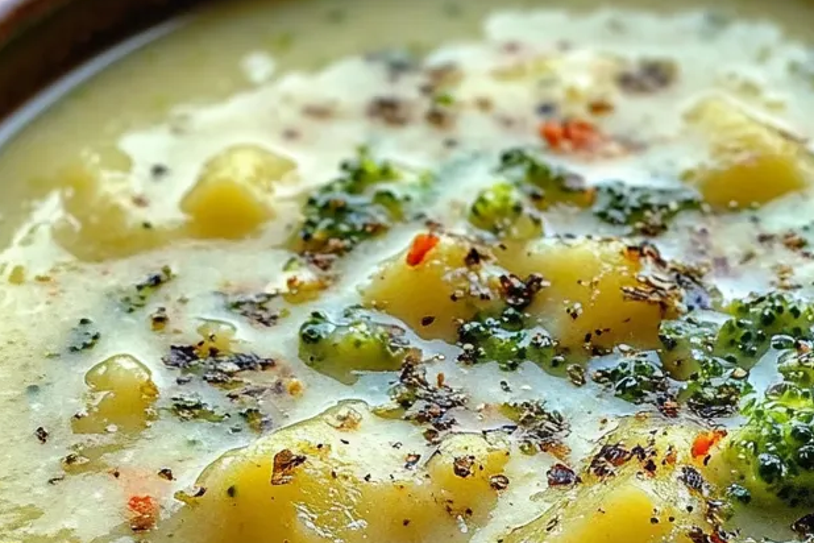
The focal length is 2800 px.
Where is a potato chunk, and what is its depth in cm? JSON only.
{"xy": [341, 502], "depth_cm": 28.6}
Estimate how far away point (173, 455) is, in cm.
29.7
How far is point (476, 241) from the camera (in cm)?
32.1
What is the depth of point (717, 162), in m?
0.333
